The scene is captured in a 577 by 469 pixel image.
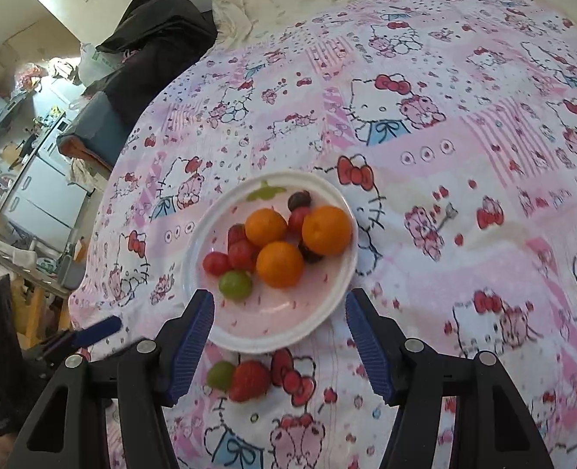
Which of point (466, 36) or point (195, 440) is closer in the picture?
point (195, 440)

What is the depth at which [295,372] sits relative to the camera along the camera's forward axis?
0.207 metres

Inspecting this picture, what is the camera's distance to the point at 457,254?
19.2cm

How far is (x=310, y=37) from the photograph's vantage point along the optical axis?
18.27 inches

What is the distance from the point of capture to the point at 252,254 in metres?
0.259

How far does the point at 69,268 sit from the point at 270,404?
1621 millimetres

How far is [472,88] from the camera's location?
0.749ft

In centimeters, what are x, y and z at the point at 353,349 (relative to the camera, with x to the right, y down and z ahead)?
(5.3, 9.3, 19.8)

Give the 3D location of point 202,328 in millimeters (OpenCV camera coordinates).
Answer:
(-34, 38, 98)

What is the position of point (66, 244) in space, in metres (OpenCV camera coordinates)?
(-2.060, 0.117, 1.855)

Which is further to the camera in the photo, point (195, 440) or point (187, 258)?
point (187, 258)

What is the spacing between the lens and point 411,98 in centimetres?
26.6

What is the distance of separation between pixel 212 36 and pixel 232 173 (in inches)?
37.92

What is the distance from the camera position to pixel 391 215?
23.2cm

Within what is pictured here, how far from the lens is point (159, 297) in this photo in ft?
1.022

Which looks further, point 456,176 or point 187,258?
point 187,258

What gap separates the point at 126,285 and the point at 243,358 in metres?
0.234

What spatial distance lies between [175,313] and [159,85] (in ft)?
2.657

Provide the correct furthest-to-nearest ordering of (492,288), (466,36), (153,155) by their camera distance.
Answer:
(153,155) → (466,36) → (492,288)

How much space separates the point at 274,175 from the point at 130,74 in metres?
0.677

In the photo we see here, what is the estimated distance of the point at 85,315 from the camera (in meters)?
0.339

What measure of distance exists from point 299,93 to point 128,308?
40.6 cm

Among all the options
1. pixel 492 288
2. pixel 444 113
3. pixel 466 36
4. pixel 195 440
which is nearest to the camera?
pixel 492 288
